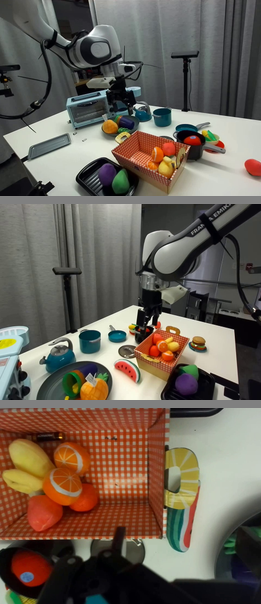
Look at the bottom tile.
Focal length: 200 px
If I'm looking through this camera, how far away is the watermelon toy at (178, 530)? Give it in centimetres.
33.7 cm
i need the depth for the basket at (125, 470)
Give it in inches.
14.3 in
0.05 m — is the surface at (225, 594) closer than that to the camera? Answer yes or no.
no
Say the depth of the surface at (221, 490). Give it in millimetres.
366 mm
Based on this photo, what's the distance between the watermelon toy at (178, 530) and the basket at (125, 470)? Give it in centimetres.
13.9 cm
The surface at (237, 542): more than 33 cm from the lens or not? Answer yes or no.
no
